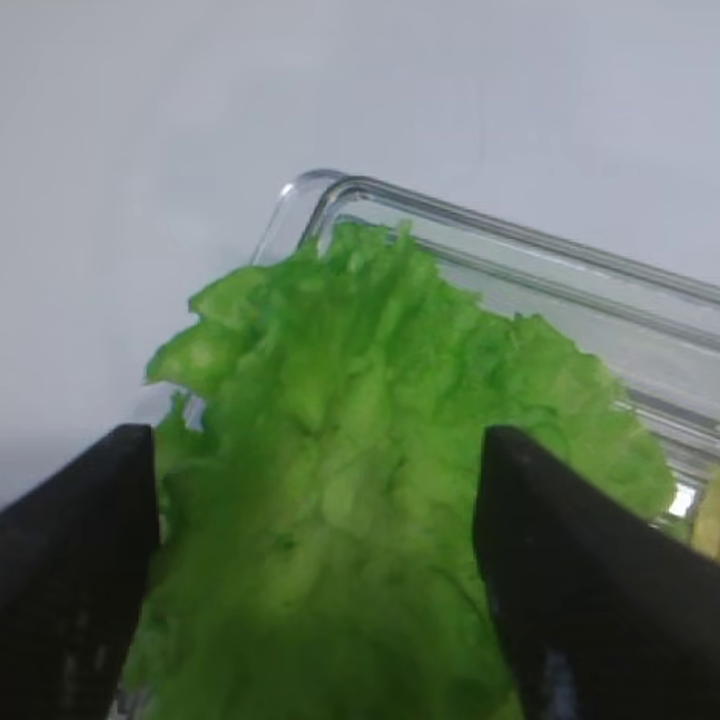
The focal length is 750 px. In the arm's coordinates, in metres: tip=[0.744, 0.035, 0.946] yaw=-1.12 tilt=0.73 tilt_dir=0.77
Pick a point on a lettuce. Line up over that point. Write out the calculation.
Lettuce: at (376, 491)
Going straight down, the gripper lands at: (372, 503)
Gap right in the picture: about 0.000 m
Gap up in the picture: about 0.003 m
Picture right, in the arm's axes = (cos(yaw), sin(yaw)) = (cos(-1.12), sin(-1.12)) = (0.436, -0.900)
Picture up, in the arm's axes = (-sin(yaw), cos(yaw)) = (0.900, 0.436)
Move = gap right * picture right + gap up * picture up = 0.000 * (0.436, -0.900) + 0.003 * (0.900, 0.436) = (0.003, 0.001) m
Goal = tip + move = (0.744, 0.035) + (0.003, 0.001) = (0.747, 0.036) m
Length of the move = sqrt(0.003^2 + 0.001^2) = 0.003 m
Lined up already (within 0.02 m)? 0.003 < 0.02, so yes
